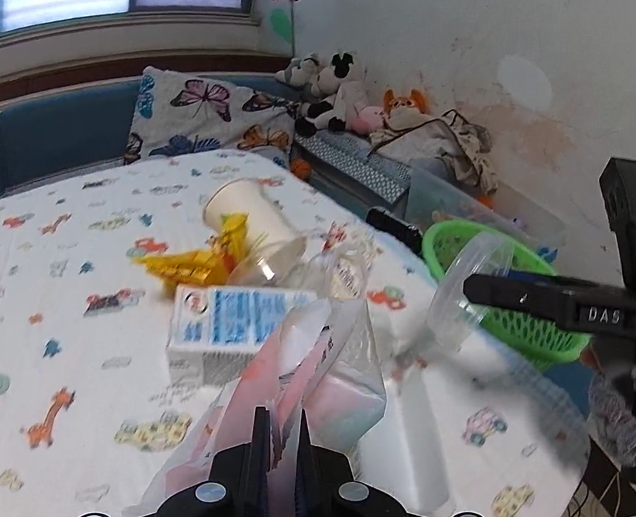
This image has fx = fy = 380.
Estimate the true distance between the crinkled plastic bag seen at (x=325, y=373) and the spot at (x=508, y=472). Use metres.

0.211

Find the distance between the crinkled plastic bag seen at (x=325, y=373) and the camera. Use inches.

5.0

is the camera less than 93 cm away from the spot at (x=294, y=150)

Nope.

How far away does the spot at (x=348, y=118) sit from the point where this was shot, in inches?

53.1

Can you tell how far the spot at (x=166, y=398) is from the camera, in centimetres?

23.1

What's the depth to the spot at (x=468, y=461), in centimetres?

23.3

